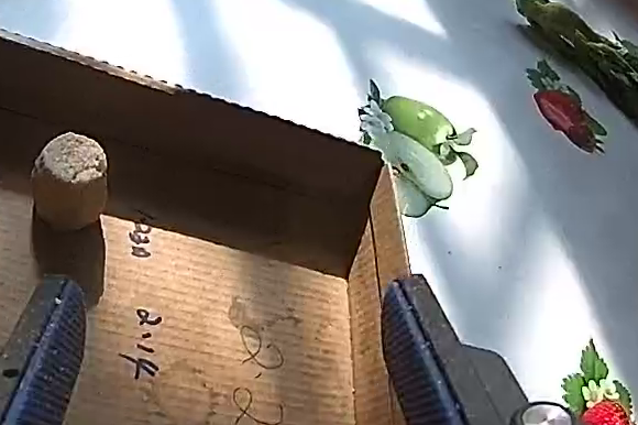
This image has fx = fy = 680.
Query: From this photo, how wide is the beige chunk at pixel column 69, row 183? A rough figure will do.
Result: 3 centimetres
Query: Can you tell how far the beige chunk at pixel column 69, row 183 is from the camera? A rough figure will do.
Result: 23 centimetres
